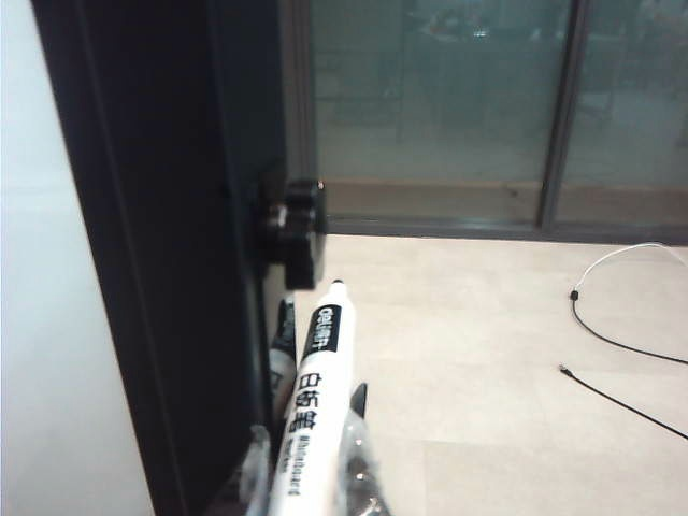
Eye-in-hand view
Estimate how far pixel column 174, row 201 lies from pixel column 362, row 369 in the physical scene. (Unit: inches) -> Best guess: 55.4 inches.
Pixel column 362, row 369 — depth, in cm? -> That's 144.1 centimeters.
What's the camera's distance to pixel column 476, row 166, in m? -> Its depth is about 2.165 meters.
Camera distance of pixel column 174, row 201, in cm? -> It's roughly 7.9 centimeters from the lens.
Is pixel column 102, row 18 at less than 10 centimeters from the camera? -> Yes.
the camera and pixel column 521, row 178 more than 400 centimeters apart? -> No.
